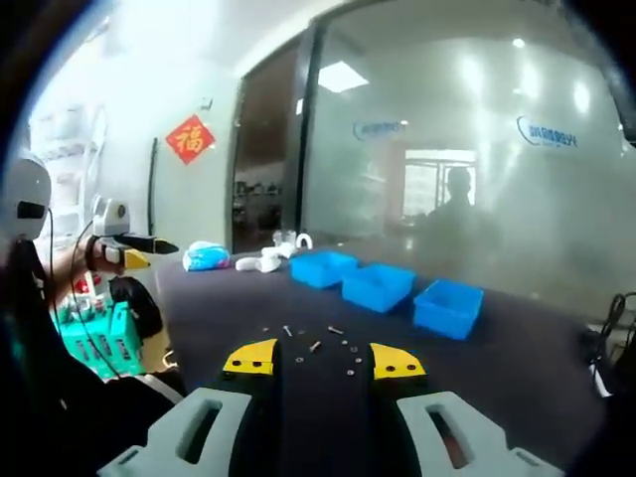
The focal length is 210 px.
**What distance separates the surface at (311, 201) from the dark desk at pixel (199, 299)?**
The distance is about 71.9 cm.

**Now determine: the dark desk at pixel (199, 299) or the surface at (258, 106), which is farther from the camera?**
The surface at (258, 106) is further away.

**Please report the distance between the lens and the surface at (399, 392).**
That's 6.1 cm.

**how far past the surface at (326, 319) is the surface at (213, 158), depth-wise**
Depth difference is 108.3 cm.

**Report the depth value at the surface at (204, 233).**
Roughly 153.5 cm.

**Please determine how far apart the surface at (204, 233) and the surface at (326, 319) are.**
That's roughly 158.4 cm.

**What's the camera-distance offset of the surface at (311, 201) beyond the surface at (416, 81)?**
42.8 cm behind.

